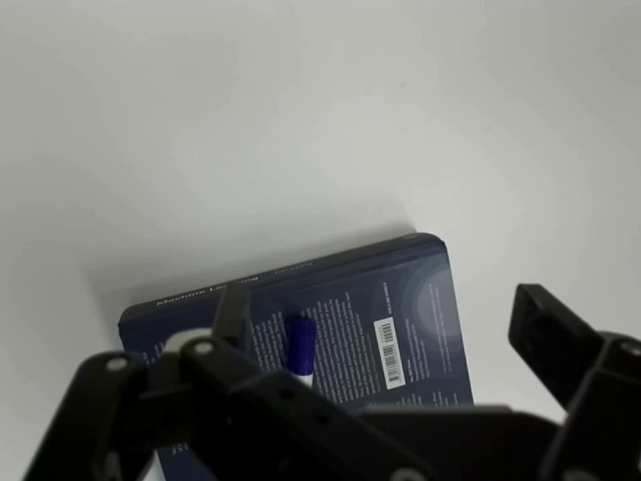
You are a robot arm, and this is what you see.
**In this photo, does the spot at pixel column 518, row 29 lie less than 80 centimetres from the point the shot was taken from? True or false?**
True.

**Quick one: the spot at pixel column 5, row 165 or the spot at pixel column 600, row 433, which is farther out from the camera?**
The spot at pixel column 5, row 165.

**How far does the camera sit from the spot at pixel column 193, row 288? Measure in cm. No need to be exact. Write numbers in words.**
Thirty-seven centimetres.

